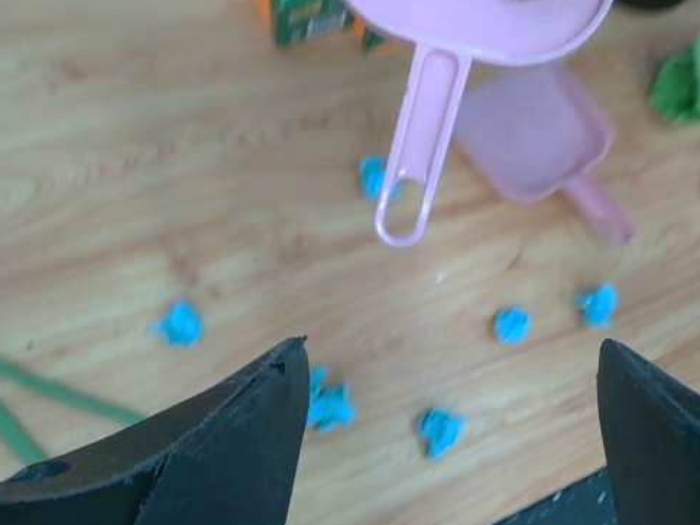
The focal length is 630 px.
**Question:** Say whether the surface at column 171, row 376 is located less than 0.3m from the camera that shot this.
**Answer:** No.

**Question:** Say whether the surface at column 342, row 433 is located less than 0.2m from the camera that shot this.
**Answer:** No.

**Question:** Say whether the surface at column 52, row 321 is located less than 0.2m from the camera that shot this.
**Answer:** No.

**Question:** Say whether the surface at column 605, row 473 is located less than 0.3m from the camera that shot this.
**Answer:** No.

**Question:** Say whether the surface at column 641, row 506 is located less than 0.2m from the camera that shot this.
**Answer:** Yes.

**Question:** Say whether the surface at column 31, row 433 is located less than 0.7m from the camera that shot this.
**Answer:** Yes.

